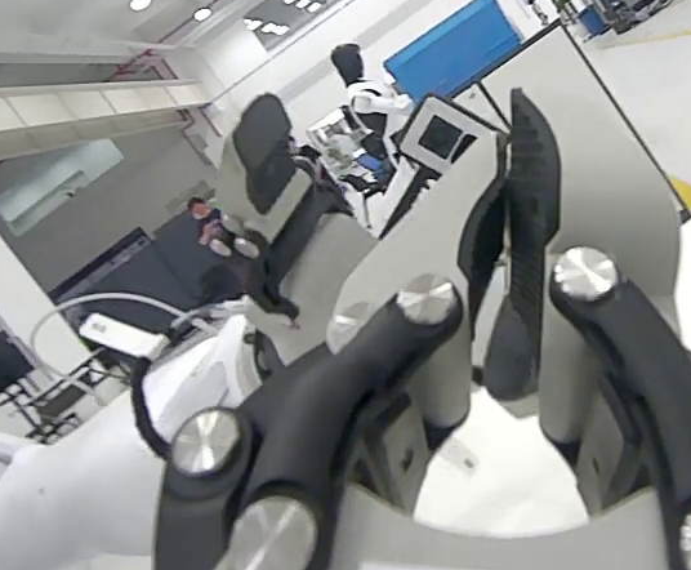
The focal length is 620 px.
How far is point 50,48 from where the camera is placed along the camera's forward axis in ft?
18.110

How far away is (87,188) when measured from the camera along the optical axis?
600.2cm

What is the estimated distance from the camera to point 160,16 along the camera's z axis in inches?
236.73

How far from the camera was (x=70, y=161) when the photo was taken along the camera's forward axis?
5966mm

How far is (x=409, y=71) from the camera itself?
2.144 metres

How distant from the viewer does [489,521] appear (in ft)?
1.530

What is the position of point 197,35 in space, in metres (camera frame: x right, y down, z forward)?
(-1.436, -2.416, 6.085)

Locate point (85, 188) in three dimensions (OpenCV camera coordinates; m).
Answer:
(-2.268, -0.868, 6.005)

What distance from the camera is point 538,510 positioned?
0.431 metres

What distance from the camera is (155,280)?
198.67 inches

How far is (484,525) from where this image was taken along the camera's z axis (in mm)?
467
